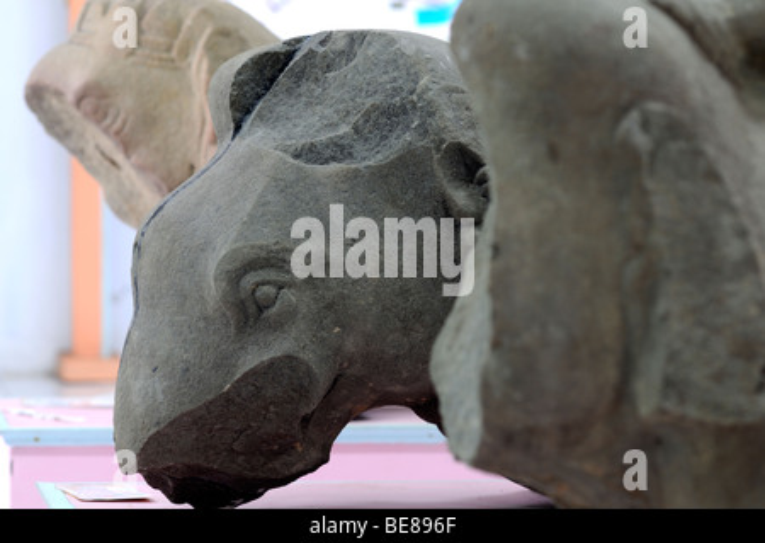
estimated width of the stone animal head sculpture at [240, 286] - 1.0 ft
